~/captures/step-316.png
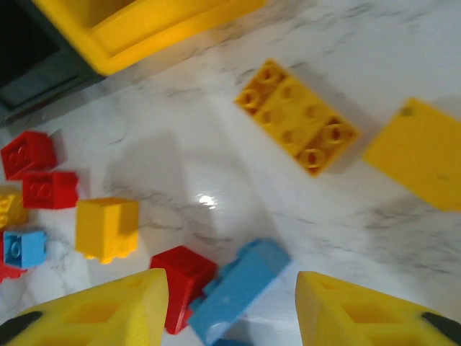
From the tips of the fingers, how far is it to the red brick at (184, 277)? Roughly 8.0 cm
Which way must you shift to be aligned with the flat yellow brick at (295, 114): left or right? Right
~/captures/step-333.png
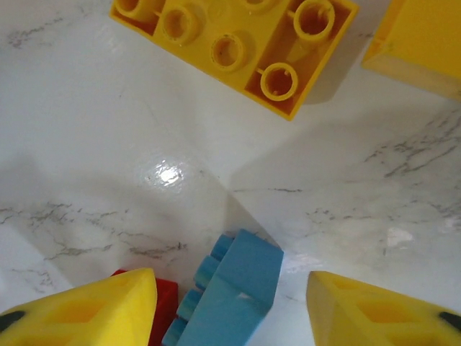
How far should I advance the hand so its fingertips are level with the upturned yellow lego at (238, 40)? Roughly 1.1 cm
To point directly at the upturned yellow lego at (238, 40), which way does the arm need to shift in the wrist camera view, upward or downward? Up
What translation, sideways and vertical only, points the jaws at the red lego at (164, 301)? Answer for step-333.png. 2.8 cm left, 2.5 cm down
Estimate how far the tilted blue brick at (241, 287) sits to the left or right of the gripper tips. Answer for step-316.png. 0.5 cm right
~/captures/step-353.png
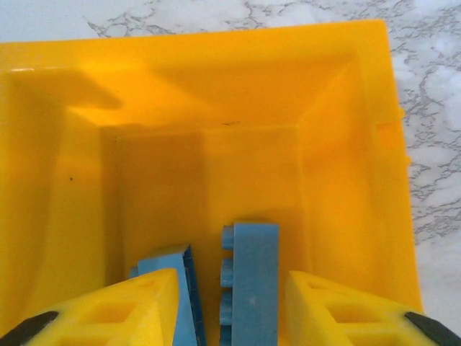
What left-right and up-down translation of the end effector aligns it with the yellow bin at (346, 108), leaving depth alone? 3.7 cm right, 5.3 cm up
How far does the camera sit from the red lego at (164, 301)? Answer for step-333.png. Roughly 11.7 cm
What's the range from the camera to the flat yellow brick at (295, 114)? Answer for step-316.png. Roughly 14.6 cm
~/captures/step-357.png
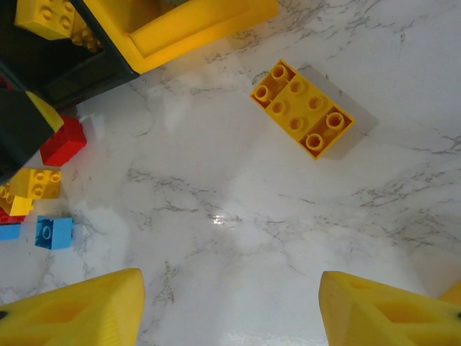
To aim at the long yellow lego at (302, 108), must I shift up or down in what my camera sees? Up
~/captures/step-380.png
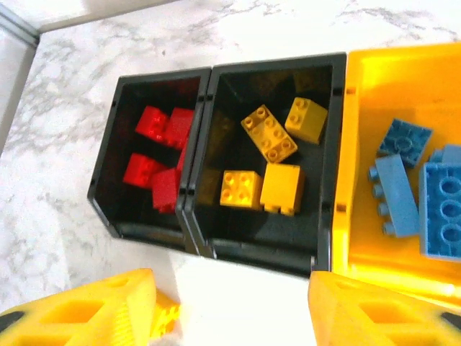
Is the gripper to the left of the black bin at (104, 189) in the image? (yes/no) No
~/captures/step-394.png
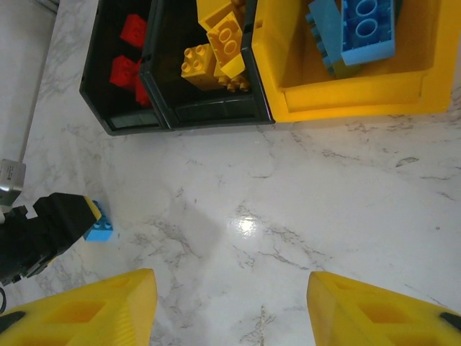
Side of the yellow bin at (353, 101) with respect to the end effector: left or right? Right
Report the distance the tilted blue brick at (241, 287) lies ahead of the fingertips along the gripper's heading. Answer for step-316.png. Roughly 4.1 cm
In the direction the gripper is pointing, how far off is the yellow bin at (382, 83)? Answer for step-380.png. Roughly 17.5 cm
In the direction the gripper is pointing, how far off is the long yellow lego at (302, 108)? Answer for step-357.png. Roughly 10.3 cm
